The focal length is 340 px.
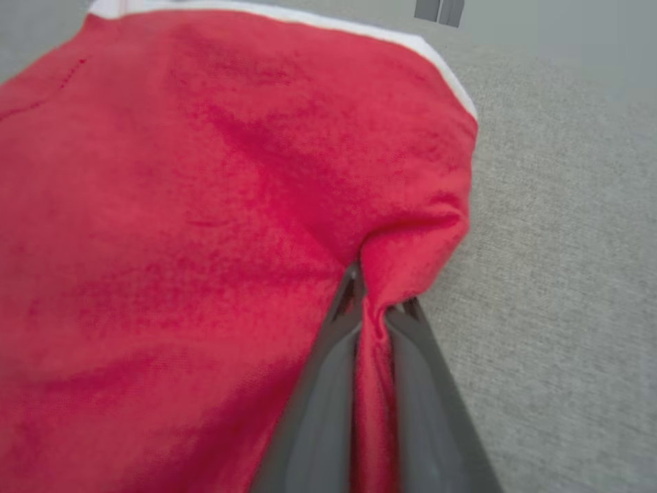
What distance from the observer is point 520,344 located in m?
0.108

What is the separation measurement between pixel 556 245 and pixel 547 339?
0.043 meters

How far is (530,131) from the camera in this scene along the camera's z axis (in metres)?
0.172

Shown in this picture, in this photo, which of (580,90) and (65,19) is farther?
(65,19)

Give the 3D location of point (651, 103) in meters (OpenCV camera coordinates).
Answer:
(0.215, -0.096, 0.198)

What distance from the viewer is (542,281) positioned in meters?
0.120

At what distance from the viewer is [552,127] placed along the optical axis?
174 mm

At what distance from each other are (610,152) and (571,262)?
0.283ft

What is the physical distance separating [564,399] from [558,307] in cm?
3.2

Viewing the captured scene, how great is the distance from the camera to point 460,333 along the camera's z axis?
11.1 centimetres

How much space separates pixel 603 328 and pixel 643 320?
0.018m

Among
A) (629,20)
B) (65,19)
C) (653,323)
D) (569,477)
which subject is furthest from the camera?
(629,20)

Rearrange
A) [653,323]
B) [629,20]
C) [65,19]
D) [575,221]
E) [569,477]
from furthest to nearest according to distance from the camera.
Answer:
[629,20]
[65,19]
[575,221]
[653,323]
[569,477]

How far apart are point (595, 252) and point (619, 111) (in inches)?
5.07

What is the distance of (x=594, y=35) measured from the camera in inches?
17.18

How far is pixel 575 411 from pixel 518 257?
0.056 meters

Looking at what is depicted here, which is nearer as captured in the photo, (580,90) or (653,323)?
(653,323)

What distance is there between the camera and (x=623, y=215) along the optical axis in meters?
0.138

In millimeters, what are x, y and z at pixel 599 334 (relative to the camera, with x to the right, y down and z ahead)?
(95, 31, 109)

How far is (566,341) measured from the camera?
0.108 m

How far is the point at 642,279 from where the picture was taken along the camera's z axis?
120 mm

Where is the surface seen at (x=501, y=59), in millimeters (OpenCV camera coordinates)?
(122, -133, 225)

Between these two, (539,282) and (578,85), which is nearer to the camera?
(539,282)
